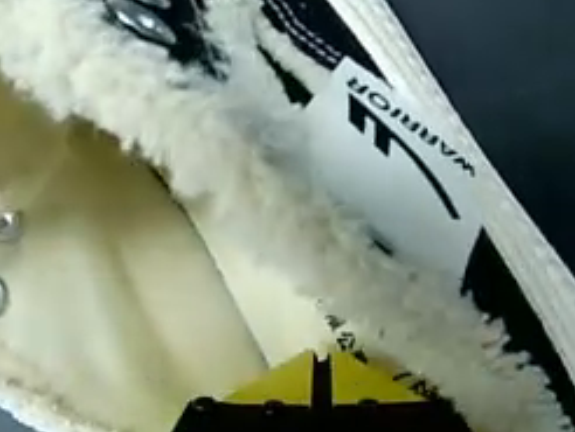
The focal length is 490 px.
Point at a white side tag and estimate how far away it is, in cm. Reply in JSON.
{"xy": [377, 152], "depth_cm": 7.5}
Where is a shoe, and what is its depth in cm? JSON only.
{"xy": [157, 152], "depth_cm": 4.6}
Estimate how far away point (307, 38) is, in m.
0.099
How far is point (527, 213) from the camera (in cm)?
10.9
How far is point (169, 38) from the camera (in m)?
0.065
